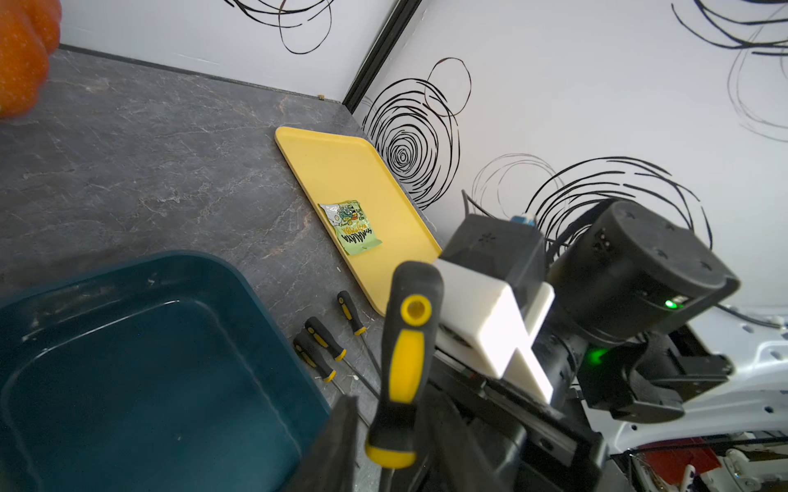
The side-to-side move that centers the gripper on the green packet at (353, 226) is 6.7 cm to the left.
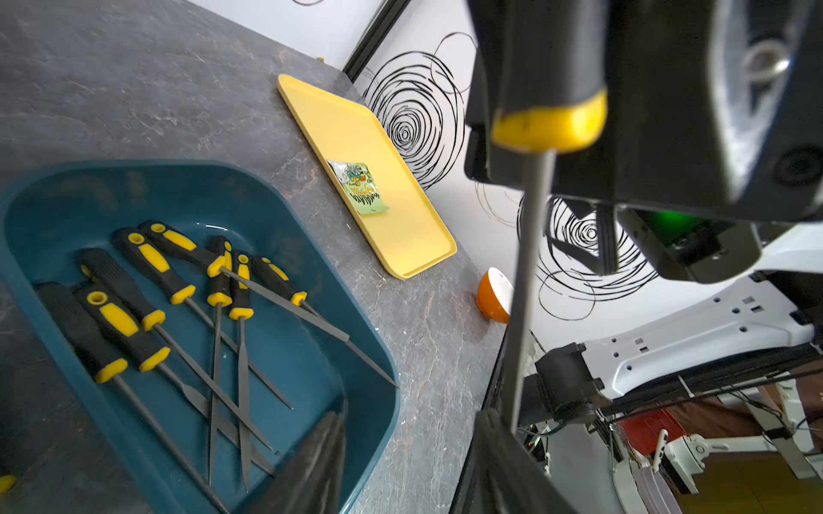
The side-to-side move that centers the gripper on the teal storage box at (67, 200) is 21.0 cm to the left.
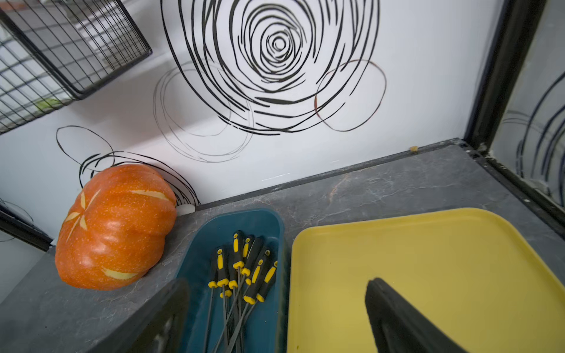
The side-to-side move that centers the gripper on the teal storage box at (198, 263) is 13.4 cm to the left.
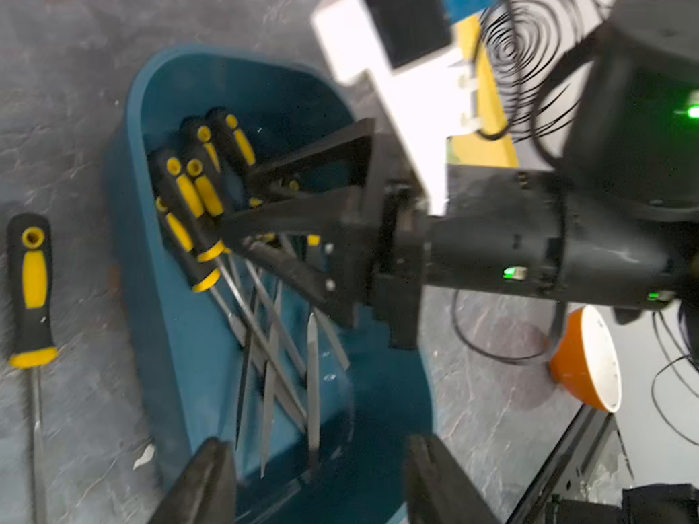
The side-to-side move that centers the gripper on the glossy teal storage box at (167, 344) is 6.0 cm to the left.
